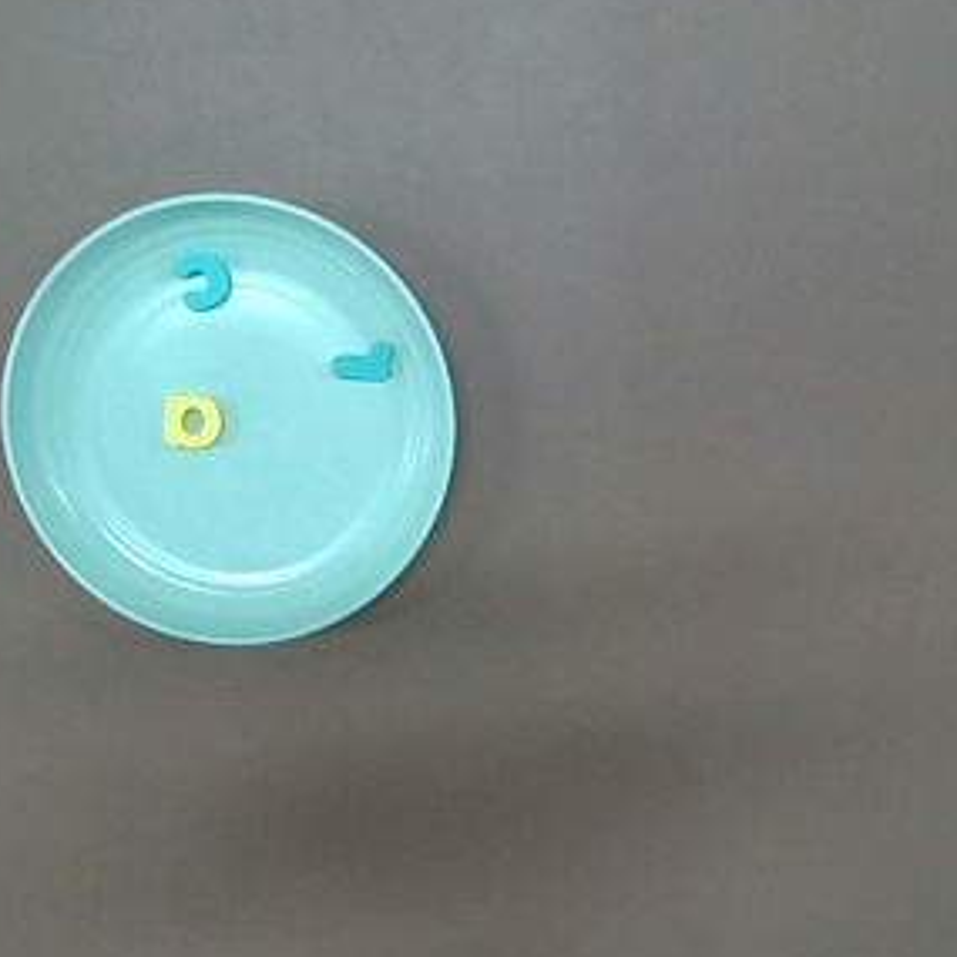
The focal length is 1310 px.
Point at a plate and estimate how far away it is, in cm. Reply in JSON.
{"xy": [226, 394], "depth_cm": 58.6}
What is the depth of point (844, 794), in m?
0.65
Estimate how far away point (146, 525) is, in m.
0.60
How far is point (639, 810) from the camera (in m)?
0.65
